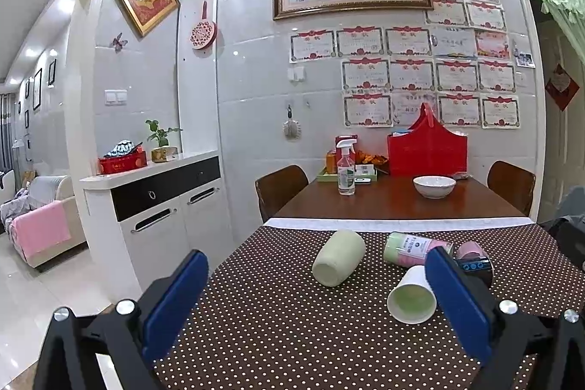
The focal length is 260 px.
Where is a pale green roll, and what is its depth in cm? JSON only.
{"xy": [340, 255], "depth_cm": 46.3}
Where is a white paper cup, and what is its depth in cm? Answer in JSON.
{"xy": [411, 302], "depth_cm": 36.0}
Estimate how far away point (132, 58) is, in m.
1.240
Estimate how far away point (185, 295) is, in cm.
8.4
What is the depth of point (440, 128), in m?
1.197
